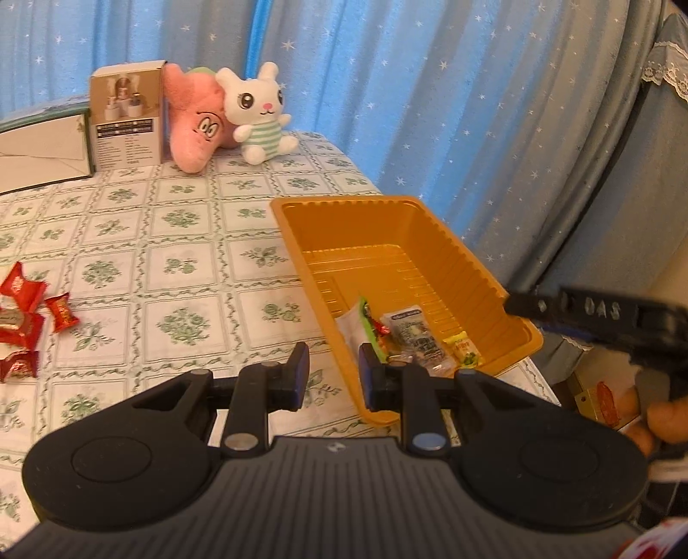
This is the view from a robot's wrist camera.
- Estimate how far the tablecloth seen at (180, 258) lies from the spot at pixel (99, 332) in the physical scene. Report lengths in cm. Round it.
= 13
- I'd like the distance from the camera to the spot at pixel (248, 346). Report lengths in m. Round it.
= 0.29
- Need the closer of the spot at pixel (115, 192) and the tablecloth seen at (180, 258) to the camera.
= tablecloth seen at (180, 258)
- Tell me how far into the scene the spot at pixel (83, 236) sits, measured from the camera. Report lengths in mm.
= 333
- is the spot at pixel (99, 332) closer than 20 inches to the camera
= yep
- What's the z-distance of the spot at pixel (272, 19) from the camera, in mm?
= 545
